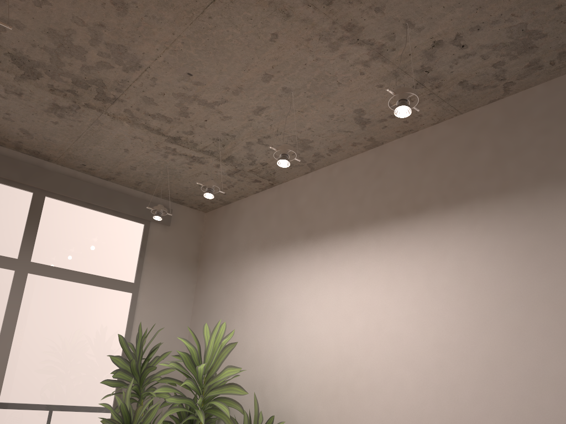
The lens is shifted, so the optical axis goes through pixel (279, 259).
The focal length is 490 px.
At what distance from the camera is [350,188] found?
3563 mm

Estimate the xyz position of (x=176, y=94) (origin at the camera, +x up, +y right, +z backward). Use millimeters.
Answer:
(1028, -644, -3042)

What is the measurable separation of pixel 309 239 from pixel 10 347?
8.38ft

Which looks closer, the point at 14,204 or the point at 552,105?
the point at 552,105

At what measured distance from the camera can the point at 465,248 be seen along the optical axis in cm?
272

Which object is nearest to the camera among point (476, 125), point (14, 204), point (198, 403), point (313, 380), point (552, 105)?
point (552, 105)

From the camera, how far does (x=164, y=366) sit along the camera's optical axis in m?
4.75

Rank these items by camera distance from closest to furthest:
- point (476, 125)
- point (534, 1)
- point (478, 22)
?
point (534, 1), point (478, 22), point (476, 125)

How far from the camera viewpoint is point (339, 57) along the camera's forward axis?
100 inches

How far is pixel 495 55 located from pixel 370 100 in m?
0.72

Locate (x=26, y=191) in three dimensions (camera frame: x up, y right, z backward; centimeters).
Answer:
(58, -216, -415)

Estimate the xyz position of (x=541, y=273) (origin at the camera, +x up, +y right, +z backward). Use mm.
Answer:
(-66, 1269, -2359)

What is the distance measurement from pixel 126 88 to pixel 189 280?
7.83 feet

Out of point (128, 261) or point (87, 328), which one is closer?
point (87, 328)

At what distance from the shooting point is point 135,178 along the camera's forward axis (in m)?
4.49

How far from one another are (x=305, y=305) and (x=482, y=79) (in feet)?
6.23

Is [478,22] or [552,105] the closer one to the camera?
[478,22]

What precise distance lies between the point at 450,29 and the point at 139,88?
1.82 meters

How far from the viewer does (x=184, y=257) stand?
5.03 metres

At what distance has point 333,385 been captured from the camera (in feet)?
10.7

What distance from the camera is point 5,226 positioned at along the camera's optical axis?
4.02 meters

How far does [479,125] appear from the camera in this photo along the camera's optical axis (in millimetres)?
2823

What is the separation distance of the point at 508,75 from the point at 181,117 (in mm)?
2016
